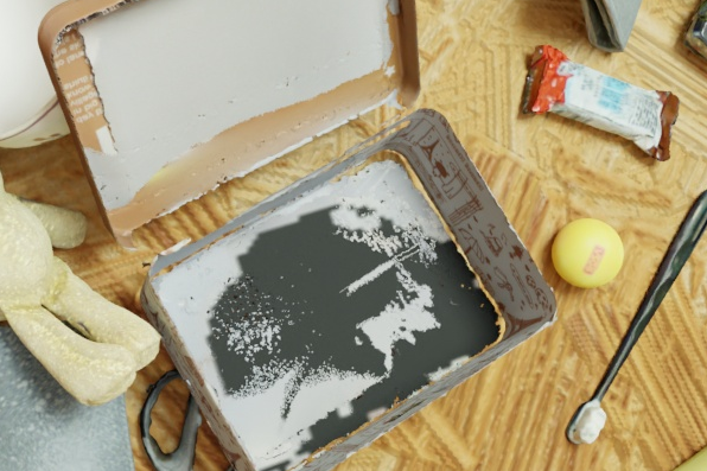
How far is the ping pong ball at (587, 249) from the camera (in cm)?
62.8
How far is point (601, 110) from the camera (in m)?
0.63
